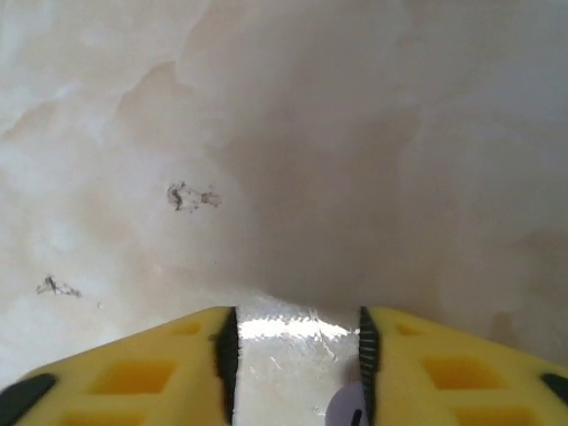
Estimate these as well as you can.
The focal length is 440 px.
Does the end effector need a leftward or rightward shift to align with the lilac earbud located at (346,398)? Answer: Right!
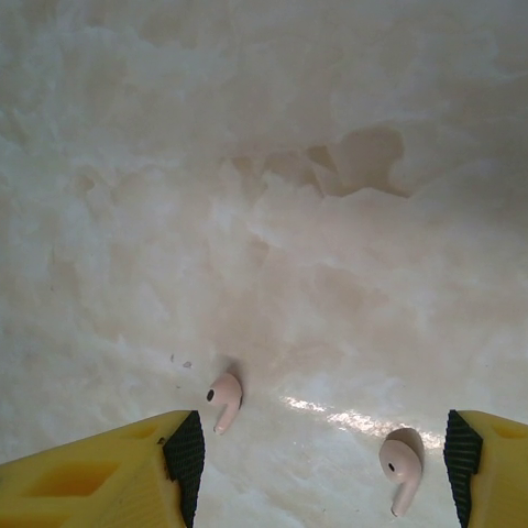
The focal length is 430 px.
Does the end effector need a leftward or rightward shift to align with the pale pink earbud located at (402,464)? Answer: Right!
